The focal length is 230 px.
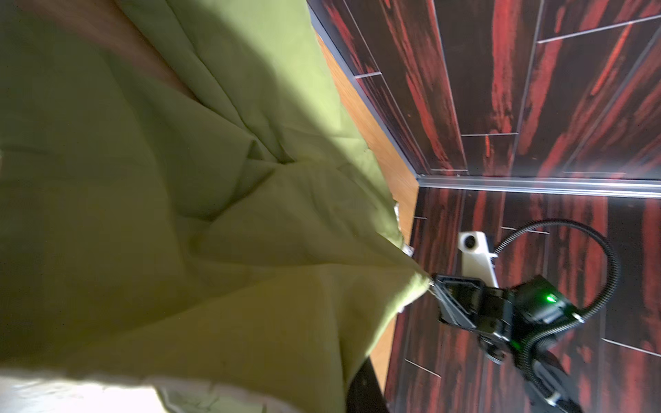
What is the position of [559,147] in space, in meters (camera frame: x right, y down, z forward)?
(0.480, -0.131, 0.512)

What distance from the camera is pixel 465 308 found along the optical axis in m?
0.32

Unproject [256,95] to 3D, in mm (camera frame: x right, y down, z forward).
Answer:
(-91, -115, 248)

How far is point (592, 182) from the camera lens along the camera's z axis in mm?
615

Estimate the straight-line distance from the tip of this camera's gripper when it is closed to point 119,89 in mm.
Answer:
214

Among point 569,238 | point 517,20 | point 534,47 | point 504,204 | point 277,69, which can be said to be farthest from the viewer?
point 504,204

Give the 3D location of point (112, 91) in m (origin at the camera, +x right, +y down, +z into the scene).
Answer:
(-0.158, -0.077, 0.160)

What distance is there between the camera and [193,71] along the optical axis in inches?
7.92

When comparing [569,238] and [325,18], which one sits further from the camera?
[569,238]

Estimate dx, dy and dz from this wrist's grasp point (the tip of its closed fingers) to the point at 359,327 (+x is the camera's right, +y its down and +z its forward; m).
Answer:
(0.009, -0.002, 0.010)

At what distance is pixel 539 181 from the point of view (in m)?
0.68

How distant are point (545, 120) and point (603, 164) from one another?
0.824 ft

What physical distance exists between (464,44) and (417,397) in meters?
0.87

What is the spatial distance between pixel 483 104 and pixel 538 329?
0.36m

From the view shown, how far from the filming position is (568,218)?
645 mm

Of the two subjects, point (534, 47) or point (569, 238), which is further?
point (569, 238)

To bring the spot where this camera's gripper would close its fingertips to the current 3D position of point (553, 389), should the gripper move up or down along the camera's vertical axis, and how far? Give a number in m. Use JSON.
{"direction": "down", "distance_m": 0.178}

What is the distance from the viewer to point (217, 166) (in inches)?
8.33

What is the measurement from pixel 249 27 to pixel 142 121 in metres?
0.13

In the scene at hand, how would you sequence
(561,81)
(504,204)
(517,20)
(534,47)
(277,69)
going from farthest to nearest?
(504,204), (561,81), (534,47), (517,20), (277,69)

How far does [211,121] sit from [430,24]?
1.028ft

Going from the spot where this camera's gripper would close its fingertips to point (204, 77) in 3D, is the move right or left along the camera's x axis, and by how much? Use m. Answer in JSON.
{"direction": "left", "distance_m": 0.122}

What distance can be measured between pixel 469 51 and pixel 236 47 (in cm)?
32.4

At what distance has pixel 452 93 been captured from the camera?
434mm

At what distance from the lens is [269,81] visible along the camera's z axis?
0.832 ft

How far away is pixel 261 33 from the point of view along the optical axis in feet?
0.77
